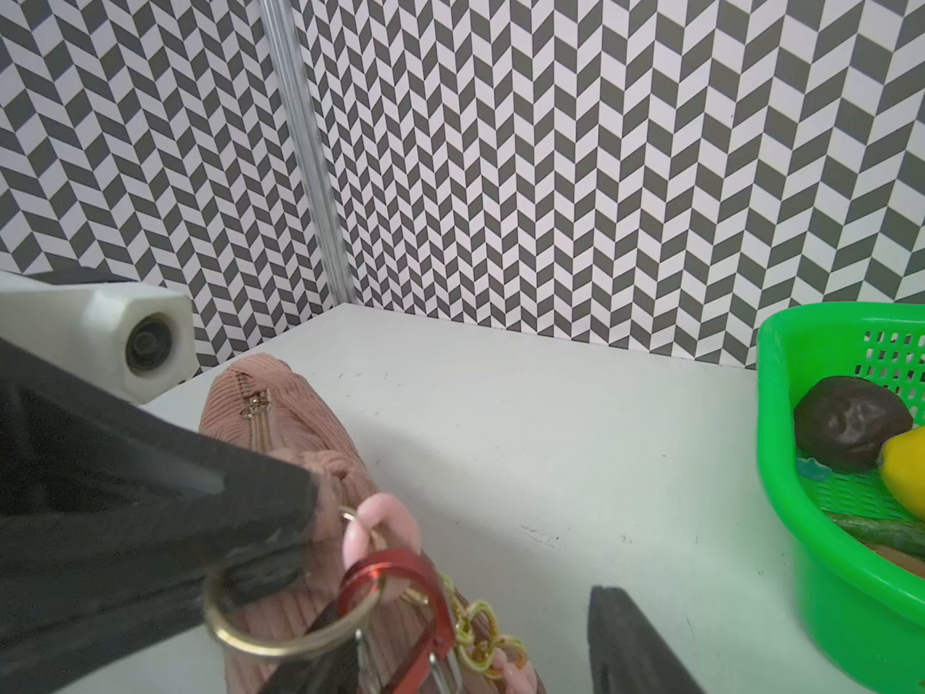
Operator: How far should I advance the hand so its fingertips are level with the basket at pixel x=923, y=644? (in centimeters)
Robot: I'd say 3.7 centimeters.
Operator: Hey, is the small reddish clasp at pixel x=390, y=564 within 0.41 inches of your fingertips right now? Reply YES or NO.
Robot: NO
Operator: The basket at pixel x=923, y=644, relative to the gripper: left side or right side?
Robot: Should be right.
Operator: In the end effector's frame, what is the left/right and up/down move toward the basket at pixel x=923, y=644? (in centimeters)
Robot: Go 17.8 centimeters right and 7.0 centimeters down.
